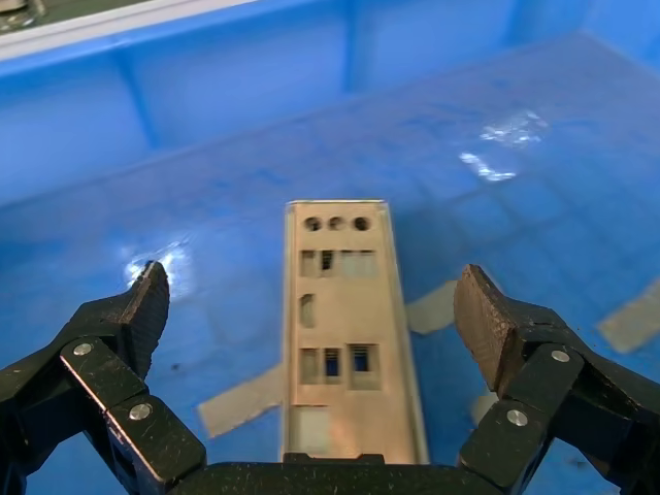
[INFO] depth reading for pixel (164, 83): 253 mm.
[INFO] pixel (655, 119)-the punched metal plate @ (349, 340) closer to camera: The punched metal plate @ (349, 340).
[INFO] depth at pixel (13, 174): 249 mm.
